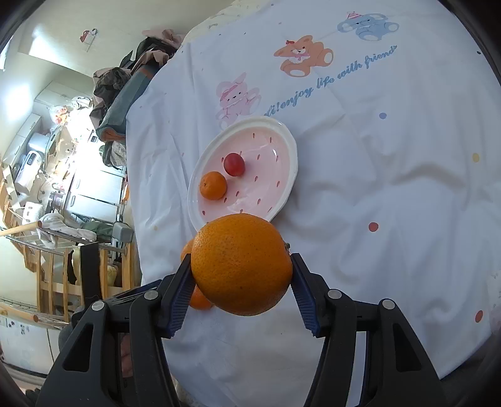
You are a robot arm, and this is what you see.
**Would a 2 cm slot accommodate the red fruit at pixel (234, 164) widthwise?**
No

